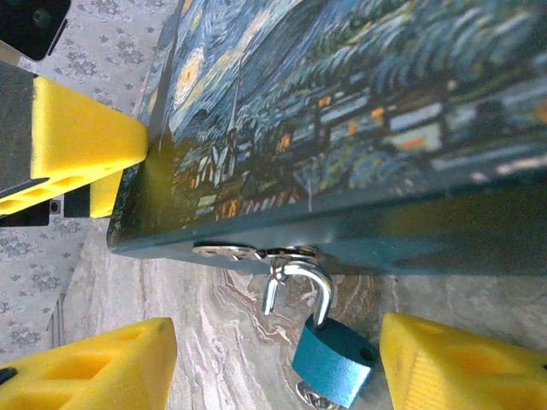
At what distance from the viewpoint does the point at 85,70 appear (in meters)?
0.594

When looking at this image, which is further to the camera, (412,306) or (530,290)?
(412,306)

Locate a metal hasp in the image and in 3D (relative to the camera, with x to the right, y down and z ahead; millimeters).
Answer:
[256, 252], at (-5, 12, 87)

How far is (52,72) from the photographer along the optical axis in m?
0.570

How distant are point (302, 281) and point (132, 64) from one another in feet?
2.087

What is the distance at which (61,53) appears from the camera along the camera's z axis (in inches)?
22.43

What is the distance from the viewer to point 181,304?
0.238 meters

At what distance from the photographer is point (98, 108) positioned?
0.396 feet

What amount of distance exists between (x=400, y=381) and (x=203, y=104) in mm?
90

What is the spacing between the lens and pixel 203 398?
185mm

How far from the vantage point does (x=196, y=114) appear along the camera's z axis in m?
0.100

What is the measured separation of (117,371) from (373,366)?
0.073 m

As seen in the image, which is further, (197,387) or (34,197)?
(197,387)

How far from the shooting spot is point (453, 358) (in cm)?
7.2

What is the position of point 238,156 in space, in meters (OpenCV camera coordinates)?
(-0.008, -0.010, 0.072)

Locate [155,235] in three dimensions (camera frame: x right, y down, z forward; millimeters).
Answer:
(-35, 9, 99)

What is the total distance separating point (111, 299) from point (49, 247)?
35.2 centimetres

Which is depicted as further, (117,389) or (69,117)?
(69,117)
